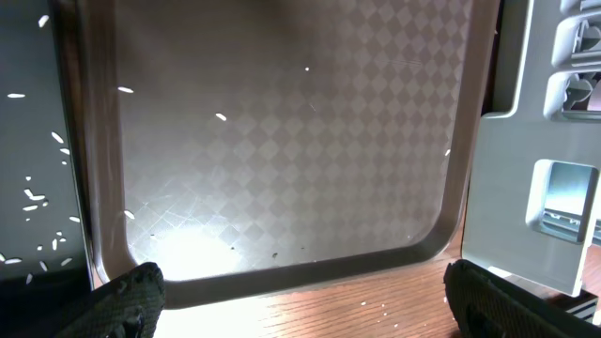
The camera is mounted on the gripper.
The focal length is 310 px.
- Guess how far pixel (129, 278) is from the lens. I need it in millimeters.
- It's 80mm away.
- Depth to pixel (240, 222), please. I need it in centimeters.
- Pixel (240, 222) sits about 21.8cm away.
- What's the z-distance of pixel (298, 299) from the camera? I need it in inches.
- Roughly 10.1in.
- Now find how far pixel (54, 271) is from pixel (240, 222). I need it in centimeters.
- 11.1cm
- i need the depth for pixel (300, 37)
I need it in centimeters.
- Depth: 20.7cm.
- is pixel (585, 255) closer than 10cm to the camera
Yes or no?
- no
